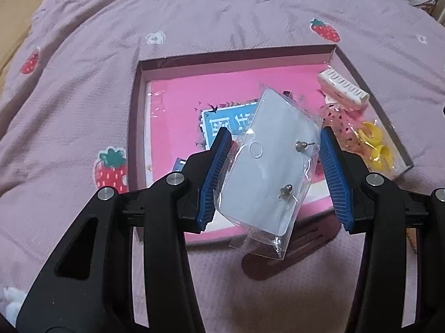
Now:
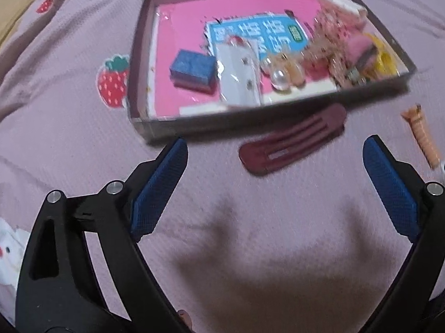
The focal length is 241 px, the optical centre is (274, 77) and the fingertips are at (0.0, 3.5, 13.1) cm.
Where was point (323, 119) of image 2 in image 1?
[319, 229]
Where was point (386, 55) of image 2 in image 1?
[384, 146]
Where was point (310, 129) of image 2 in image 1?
[307, 237]
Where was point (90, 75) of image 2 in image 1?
[87, 168]
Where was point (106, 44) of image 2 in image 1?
[98, 129]
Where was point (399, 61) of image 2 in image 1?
[396, 154]
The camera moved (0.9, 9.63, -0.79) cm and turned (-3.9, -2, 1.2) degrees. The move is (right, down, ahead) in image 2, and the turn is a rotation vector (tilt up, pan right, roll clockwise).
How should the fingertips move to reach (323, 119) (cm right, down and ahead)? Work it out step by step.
In image 1: (319, 229)
Lens distortion: too large to triangulate
Depth ≈ 21.7 cm
Right of the camera ≈ 4.6 cm
Down from the camera ≈ 4.0 cm
From the fingertips = (right, down, depth) - fingertips = (4.6, 4.0, 21.7) - (0.0, 3.5, 13.1) = (4.6, 0.5, 8.6) cm
Would closing now pinch that exact spot? no
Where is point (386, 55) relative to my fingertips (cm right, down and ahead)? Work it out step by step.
In image 1: (384, 146)
Lens distortion: too large to triangulate
Depth ≈ 27.5 cm
Right of the camera ≈ 14.0 cm
Down from the camera ≈ -2.7 cm
From the fingertips = (right, down, depth) - fingertips = (14.0, -2.7, 27.5) - (0.0, 3.5, 13.1) = (14.0, -6.2, 14.4) cm
Would closing now pinch that exact spot? no
